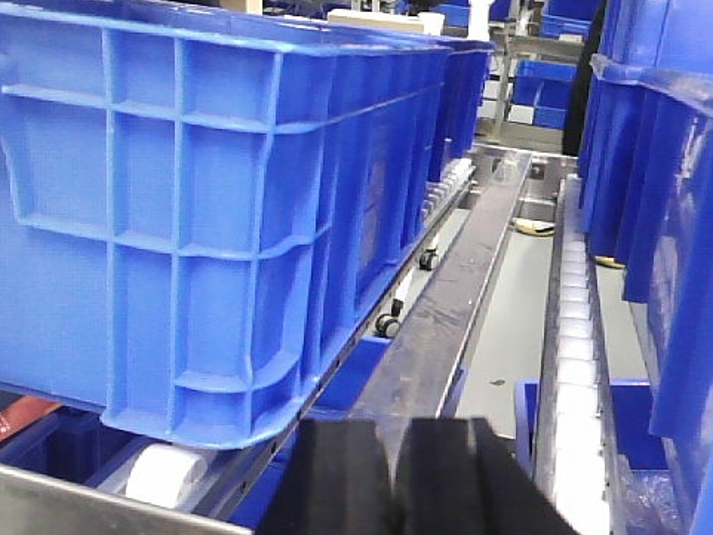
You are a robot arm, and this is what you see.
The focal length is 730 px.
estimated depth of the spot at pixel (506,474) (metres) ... 0.094
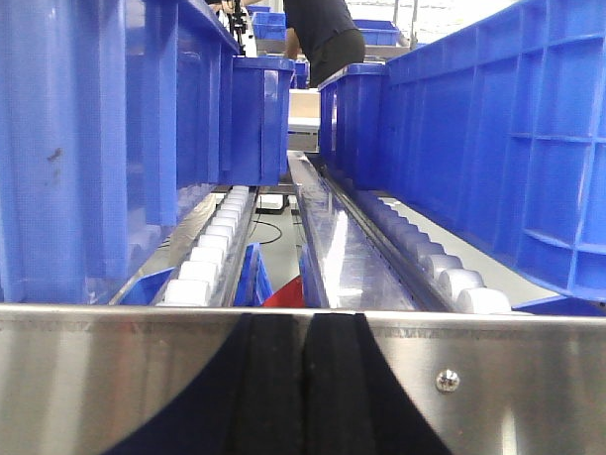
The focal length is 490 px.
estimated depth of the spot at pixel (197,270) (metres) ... 0.303
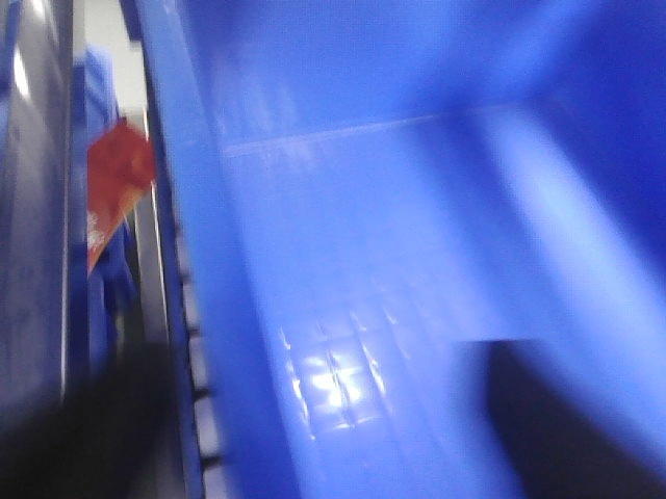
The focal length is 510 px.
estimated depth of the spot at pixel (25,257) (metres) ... 0.284
